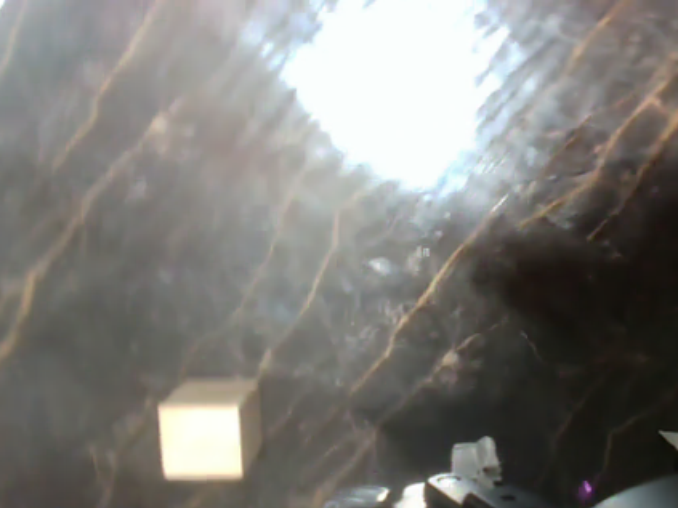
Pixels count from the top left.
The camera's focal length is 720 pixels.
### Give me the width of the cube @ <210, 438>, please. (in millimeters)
About 38 millimeters.

